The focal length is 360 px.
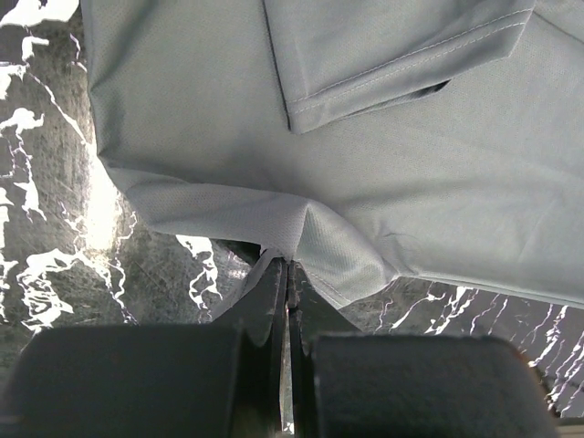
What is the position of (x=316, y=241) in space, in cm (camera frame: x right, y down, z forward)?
(1.3, 1.1, 20.5)

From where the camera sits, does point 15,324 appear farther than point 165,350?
Yes

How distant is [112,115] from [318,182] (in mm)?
119

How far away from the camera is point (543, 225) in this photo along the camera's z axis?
0.284 metres

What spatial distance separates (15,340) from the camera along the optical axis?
0.701 feet

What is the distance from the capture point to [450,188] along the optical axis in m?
0.248

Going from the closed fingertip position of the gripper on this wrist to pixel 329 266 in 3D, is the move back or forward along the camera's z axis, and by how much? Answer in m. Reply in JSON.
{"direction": "forward", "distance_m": 0.072}

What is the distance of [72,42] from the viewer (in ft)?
0.537

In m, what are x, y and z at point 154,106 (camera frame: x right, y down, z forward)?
(-0.072, -0.060, 0.183)

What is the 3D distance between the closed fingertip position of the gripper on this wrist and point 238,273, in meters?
0.092

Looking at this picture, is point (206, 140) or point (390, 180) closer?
point (206, 140)

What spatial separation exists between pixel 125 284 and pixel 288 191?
4.54 inches

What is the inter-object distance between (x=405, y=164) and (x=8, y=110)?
0.219 metres

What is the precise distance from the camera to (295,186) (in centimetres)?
21.9

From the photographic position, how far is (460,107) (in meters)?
0.225

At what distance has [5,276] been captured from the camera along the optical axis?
0.197m

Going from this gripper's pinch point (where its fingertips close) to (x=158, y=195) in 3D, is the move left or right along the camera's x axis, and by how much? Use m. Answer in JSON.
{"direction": "left", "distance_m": 0.070}

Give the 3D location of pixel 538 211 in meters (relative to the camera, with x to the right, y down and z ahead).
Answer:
(0.193, -0.009, 0.277)

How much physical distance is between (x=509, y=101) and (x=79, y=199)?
27.1 cm

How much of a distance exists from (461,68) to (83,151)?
8.42 inches

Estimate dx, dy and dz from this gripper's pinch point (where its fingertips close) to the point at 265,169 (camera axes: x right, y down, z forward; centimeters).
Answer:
(-1.5, -5.1, 6.1)

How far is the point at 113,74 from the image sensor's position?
0.566 feet

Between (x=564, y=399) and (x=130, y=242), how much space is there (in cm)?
48.5

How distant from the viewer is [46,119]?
0.173 metres

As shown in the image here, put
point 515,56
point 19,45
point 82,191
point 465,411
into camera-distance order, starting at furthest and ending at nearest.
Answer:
point 515,56 → point 82,191 → point 19,45 → point 465,411

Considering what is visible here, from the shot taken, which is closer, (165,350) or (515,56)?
(165,350)

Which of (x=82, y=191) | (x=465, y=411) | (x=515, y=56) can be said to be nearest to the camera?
(x=465, y=411)
